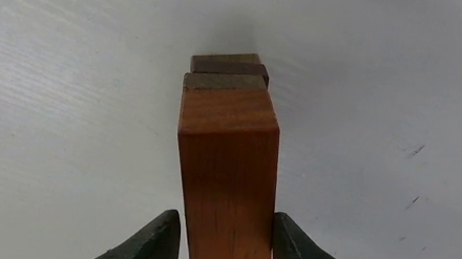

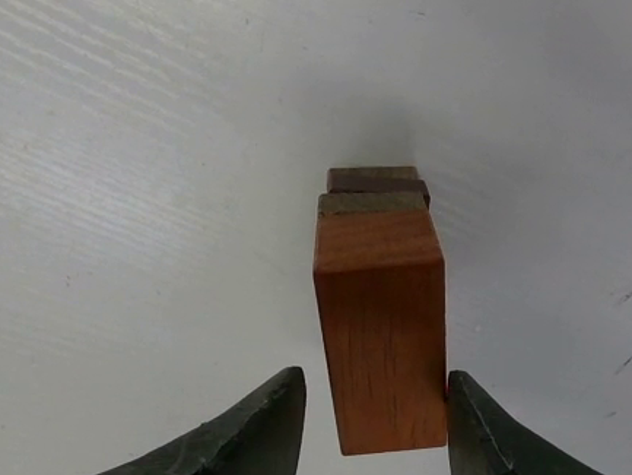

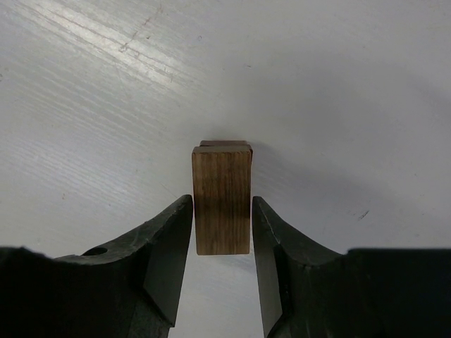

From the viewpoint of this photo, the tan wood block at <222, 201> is 6 inches away.
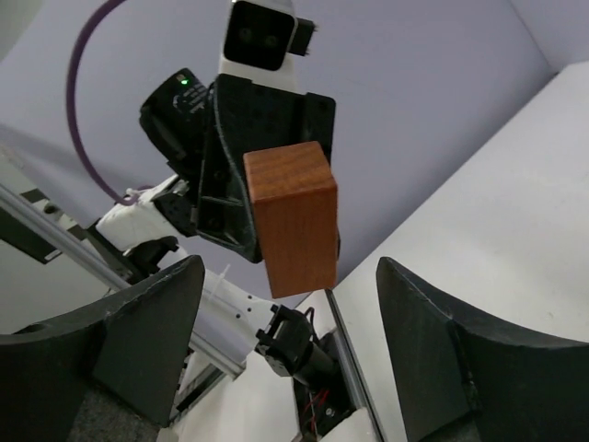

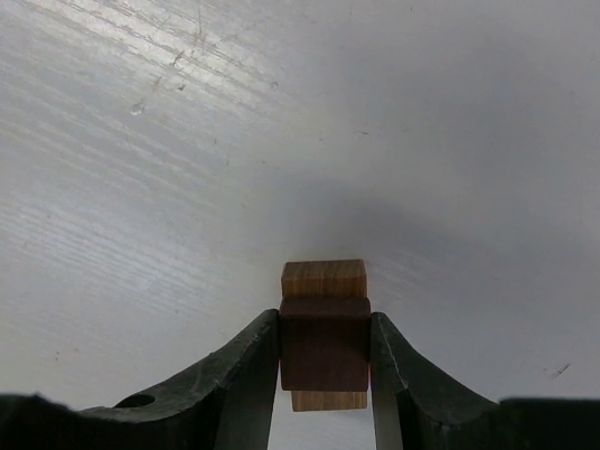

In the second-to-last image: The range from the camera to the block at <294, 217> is 5 inches.
